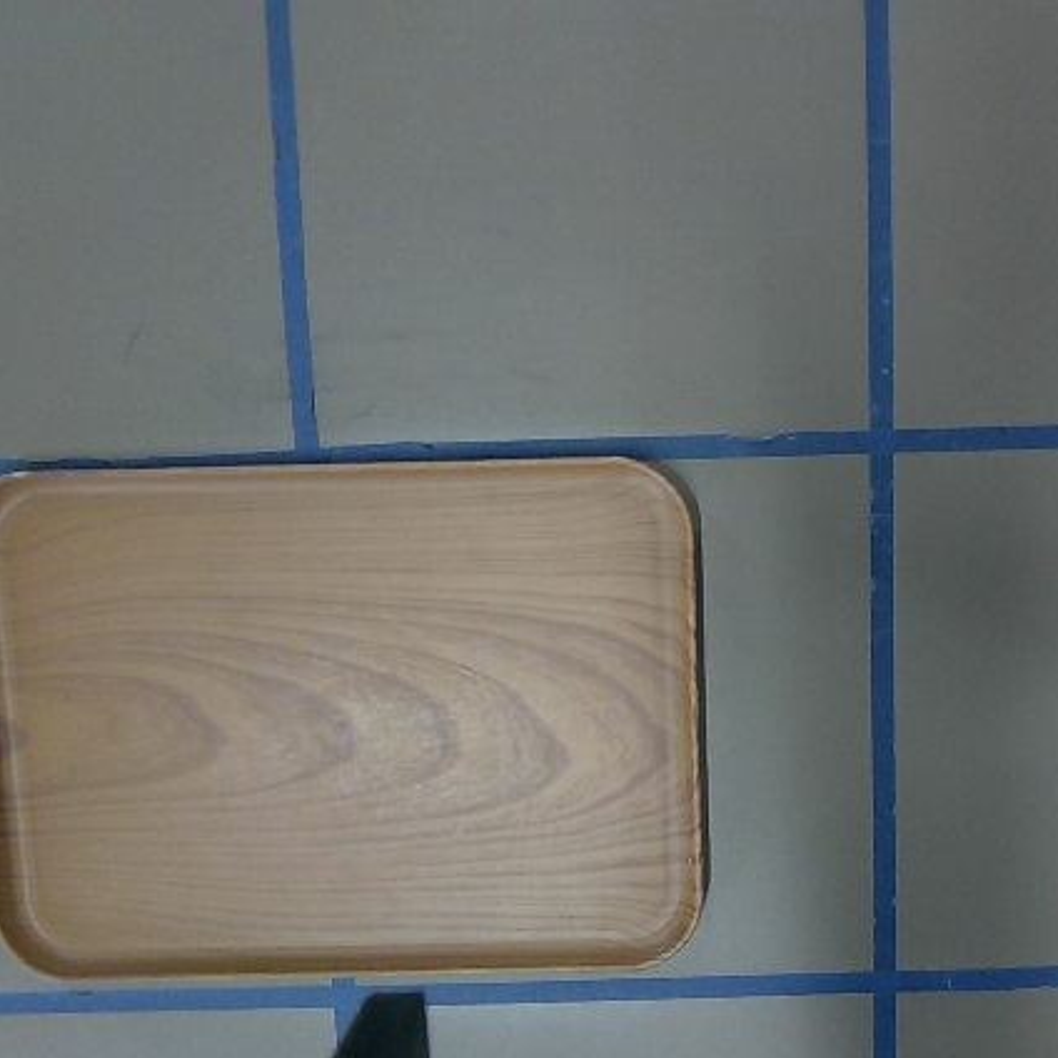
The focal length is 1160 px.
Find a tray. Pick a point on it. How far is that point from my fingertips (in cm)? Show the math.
Where the fingertips would meet: pixel (772, 1018), depth ≈ 16.0 cm
Tray: pixel (318, 717), depth ≈ 50.4 cm
Forward = object depth - fingertip depth = 50.4 - 16.0 = 34.4 cm
Right of the fingertips ≈ -17.1 cm
Down from the fingertips ≈ -0.8 cm
Total distance = sqrt(forward^2 + right^2 + down^2) = sqrt(34.4^2 + (-17.1)^2 + (-0.8)^2) = 38.4 cm
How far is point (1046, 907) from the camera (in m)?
0.517
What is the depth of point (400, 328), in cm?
48.4
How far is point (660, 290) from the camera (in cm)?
48.2
